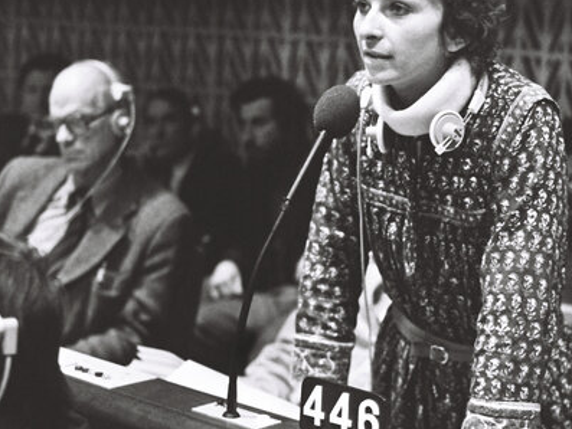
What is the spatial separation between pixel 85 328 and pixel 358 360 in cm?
72

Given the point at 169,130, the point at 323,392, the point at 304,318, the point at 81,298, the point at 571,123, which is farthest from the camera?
the point at 169,130

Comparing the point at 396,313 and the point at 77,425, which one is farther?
the point at 396,313

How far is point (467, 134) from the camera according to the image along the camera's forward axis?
15.1 ft

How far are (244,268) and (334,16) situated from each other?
1.86 meters

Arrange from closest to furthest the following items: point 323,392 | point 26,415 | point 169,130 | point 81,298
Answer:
point 26,415 → point 323,392 → point 81,298 → point 169,130

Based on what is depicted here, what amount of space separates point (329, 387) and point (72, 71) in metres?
3.88

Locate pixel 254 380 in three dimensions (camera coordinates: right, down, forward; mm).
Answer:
(-85, 445, 8037)

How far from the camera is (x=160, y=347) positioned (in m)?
7.58

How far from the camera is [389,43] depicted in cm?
452

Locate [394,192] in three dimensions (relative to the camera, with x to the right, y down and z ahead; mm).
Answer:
(171, -35, 4743)

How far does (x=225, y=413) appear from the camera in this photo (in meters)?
4.38

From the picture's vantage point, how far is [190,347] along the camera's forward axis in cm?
836

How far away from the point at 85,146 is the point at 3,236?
178 inches

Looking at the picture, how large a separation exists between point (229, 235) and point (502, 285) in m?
6.29

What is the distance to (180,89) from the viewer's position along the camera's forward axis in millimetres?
12134

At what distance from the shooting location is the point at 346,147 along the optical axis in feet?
16.0

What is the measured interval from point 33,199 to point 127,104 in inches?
17.5

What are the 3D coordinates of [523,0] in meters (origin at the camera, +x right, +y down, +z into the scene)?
(0.84, -0.76, 10.64)

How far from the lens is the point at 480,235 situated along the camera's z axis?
15.3 feet

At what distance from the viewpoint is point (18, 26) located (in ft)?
46.6

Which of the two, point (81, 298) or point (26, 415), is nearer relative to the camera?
point (26, 415)

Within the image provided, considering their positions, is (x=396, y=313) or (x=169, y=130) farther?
(x=169, y=130)
